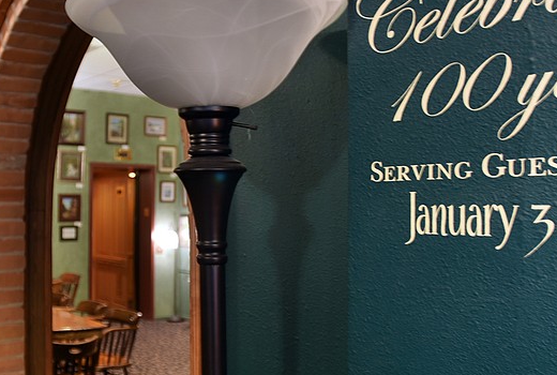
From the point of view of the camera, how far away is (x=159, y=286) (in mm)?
9729

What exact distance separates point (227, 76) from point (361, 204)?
1.00ft

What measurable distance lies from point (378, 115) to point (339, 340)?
1.65ft

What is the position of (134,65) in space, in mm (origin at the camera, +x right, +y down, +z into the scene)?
(-246, -204, 1051)

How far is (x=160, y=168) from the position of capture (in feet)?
31.8

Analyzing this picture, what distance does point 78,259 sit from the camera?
8.73m

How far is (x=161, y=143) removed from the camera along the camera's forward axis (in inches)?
380

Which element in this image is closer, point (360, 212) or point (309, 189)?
point (360, 212)

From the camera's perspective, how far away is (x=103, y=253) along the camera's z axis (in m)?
10.0

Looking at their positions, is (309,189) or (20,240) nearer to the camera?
(309,189)

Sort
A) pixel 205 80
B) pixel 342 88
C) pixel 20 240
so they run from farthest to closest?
pixel 20 240, pixel 342 88, pixel 205 80

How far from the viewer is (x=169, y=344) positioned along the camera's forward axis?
26.0ft

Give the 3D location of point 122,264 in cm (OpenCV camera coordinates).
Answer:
(-253, 124, 984)

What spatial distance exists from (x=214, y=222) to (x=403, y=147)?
1.11 feet

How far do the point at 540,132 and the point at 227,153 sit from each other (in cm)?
48

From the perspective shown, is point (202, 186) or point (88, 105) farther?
point (88, 105)

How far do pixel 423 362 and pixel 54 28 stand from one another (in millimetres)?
2478

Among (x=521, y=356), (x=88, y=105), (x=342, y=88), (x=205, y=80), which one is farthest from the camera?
(x=88, y=105)

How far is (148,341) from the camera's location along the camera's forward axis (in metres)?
8.08

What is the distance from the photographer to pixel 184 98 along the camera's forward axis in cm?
108

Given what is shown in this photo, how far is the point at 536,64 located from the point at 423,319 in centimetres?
39

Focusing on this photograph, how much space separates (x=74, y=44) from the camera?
3.04 m

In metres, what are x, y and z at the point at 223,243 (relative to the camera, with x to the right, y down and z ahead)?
(-0.10, 0.10, 1.11)
